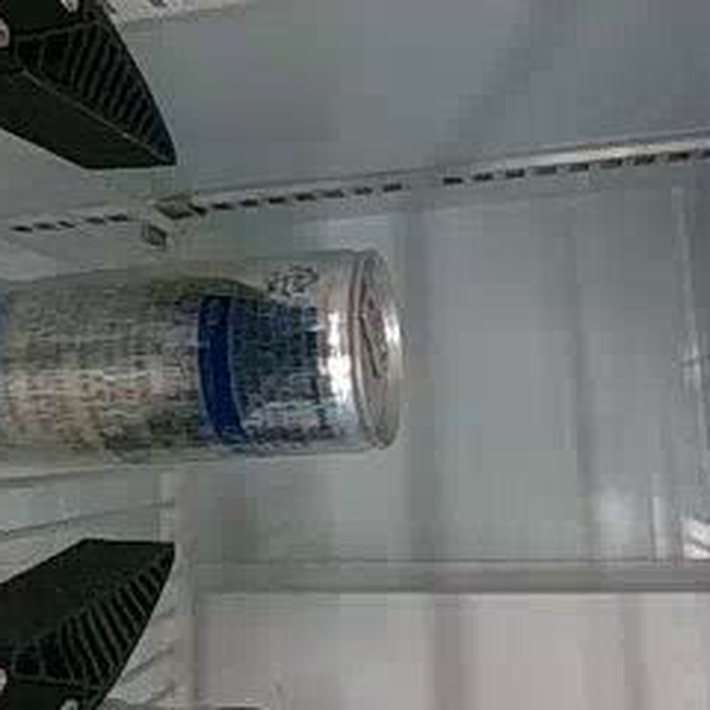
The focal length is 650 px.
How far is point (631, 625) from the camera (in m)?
0.277
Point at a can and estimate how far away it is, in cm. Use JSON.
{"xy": [143, 362], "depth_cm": 15.3}
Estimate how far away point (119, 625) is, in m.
0.143
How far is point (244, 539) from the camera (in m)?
0.329
